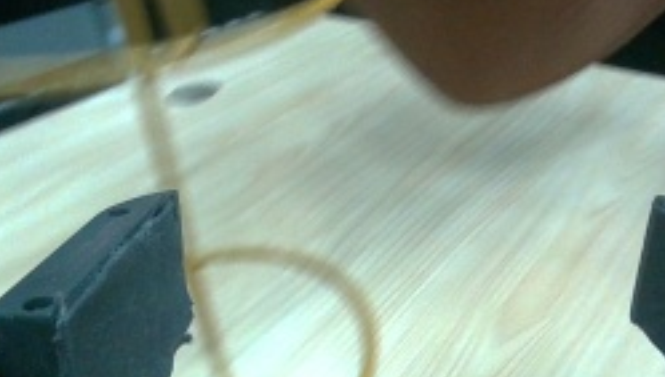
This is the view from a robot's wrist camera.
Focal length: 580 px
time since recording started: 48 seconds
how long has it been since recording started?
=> 48 seconds
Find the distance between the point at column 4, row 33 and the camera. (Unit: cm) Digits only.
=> 166.6
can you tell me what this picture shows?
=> it's a blurry close view of a pale wood-grain surface with dark gripper jaws at the sides, a thin yellowish cord and a brown object at the top.
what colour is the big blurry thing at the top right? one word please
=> brown
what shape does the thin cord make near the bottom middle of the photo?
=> it bends round in a curved arc, like part of a loop.
